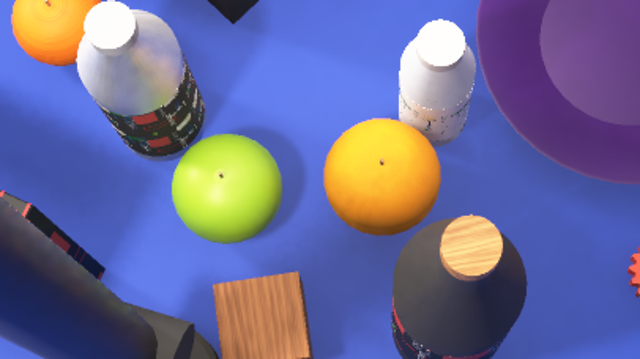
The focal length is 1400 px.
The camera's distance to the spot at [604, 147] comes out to 986 mm.
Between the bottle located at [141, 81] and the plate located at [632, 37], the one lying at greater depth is the plate.
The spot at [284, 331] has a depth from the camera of 921 mm.
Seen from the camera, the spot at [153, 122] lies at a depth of 915 mm.
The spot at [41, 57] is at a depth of 994 mm.
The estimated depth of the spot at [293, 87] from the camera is 1019 mm.
